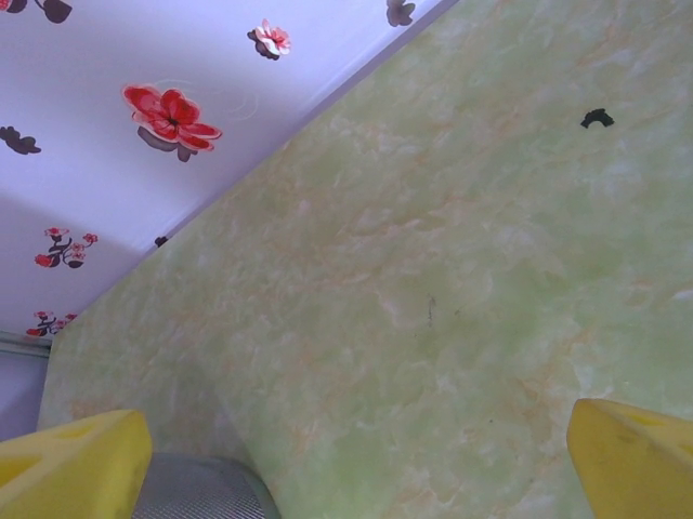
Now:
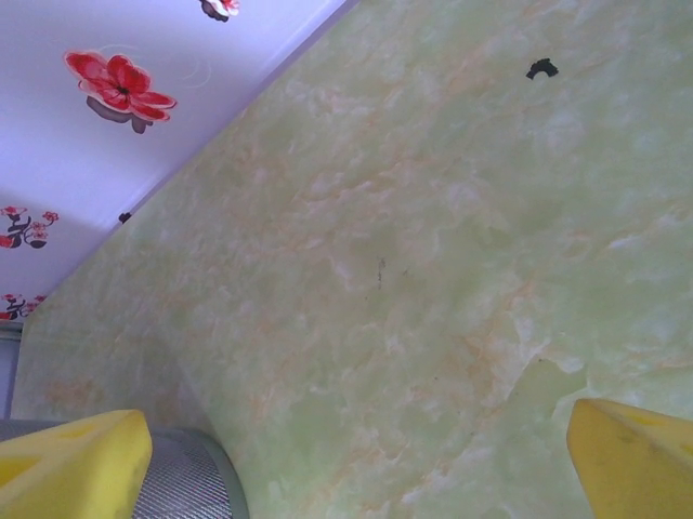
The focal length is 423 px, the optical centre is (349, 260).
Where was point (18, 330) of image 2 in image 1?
[47, 347]
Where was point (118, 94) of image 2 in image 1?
[168, 125]
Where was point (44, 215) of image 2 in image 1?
[85, 237]
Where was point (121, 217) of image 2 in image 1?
[157, 241]
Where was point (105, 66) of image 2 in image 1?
[159, 99]
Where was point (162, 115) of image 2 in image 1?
[207, 145]
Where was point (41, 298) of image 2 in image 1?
[72, 317]
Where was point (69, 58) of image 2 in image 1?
[127, 91]
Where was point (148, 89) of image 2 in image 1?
[197, 120]
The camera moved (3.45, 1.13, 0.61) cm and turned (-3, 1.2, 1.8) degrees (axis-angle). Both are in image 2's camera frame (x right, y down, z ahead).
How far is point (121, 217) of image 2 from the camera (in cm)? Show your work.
Same point in image 1: (157, 241)
Lens distortion: small
Corrected for the turn = (157, 241) rotated by (3, -1.2, -1.8) degrees = (145, 225)
Disparity in x = 145 − 121 = 24 px
Pixels from centre = 145 − 349 = -204 px
Depth = (focal length × move right − pixels from centre × move ahead) ÷ disparity = (423 × 3.45 − (-204) × 0.61) ÷ 24 = (1459.35 − (-124.44)) ÷ 24 = 1583.79 ÷ 24 = 66.0 cm
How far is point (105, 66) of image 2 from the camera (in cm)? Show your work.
Same point in image 1: (159, 99)
Lens distortion: small
Corrected for the turn = (159, 99) rotated by (3, -1.2, -1.8) degrees = (139, 78)
Disparity in x = 139 − 105 = 34 px
Pixels from centre = 139 − 349 = -210 px
Depth = (focal length × move right − pixels from centre × move ahead) ÷ disparity = (423 × 3.45 − (-210) × 0.61) ÷ 34 = (1459.35 − (-128.1)) ÷ 34 = 1587.45 ÷ 34 = 46.7 cm
